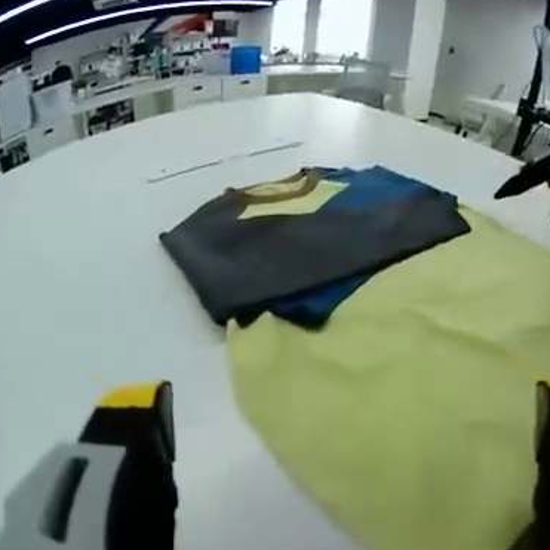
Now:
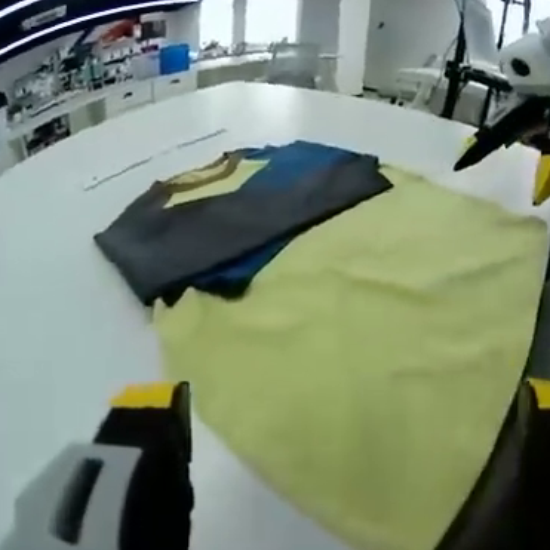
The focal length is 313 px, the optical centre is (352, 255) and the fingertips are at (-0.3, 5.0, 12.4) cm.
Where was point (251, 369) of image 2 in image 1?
[326, 408]
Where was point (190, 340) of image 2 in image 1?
[265, 369]
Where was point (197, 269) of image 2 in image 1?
[275, 293]
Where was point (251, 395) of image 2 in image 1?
[324, 433]
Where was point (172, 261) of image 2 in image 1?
[247, 280]
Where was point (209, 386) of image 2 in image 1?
[282, 419]
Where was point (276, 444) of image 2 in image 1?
[343, 482]
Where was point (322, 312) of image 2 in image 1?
[400, 355]
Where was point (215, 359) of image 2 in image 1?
[290, 392]
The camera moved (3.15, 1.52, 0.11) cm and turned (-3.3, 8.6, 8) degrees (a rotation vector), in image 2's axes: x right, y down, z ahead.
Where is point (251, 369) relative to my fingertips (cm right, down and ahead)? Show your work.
Same point in image 1: (326, 408)
Lens distortion: too large to triangulate
Estimated depth ≈ 17.4 cm
Right of the camera ≈ -6.1 cm
Down from the camera ≈ 6.9 cm
Offset = (right, down, depth) - fingertips = (-6.1, 6.9, 17.4) - (-0.3, 5.0, 12.4) = (-5.8, 1.9, 5.0) cm
Between the fingers? no
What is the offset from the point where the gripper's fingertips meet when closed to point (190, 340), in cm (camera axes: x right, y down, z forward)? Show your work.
Same point in image 1: (265, 369)
Lens distortion: too large to triangulate
Estimated depth ≈ 18.2 cm
Right of the camera ≈ -10.7 cm
Down from the camera ≈ 5.6 cm
Offset = (right, down, depth) - fingertips = (-10.7, 5.6, 18.2) - (-0.3, 5.0, 12.4) = (-10.4, 0.6, 5.8) cm
Between the fingers? no
